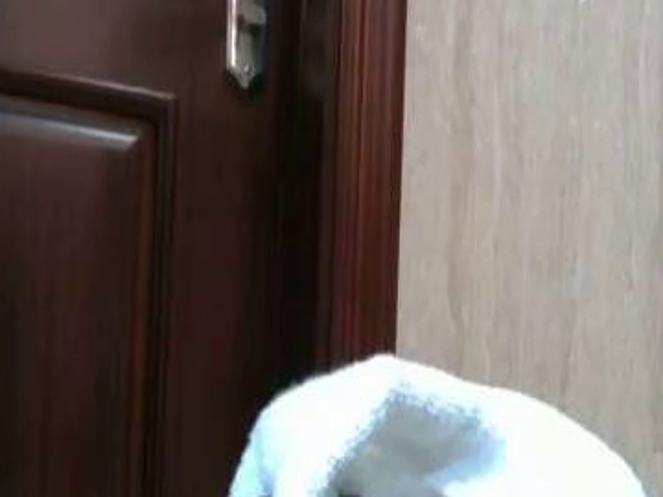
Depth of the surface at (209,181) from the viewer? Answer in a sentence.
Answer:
The surface at (209,181) appears at a camera distance of 60.7 centimetres.
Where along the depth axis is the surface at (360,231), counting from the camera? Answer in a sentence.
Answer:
Looking through the camera, the surface at (360,231) is about 55.6 centimetres away.
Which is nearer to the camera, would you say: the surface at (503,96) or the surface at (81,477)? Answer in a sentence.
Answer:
In this photo, of the surface at (503,96) and the surface at (81,477), the one closer to the camera is the surface at (81,477).
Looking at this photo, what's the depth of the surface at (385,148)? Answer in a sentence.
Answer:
The surface at (385,148) is at a depth of 56.8 centimetres.
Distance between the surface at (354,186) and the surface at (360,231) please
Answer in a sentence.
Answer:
The segment joining the surface at (354,186) and the surface at (360,231) has a length of 3.1 centimetres.
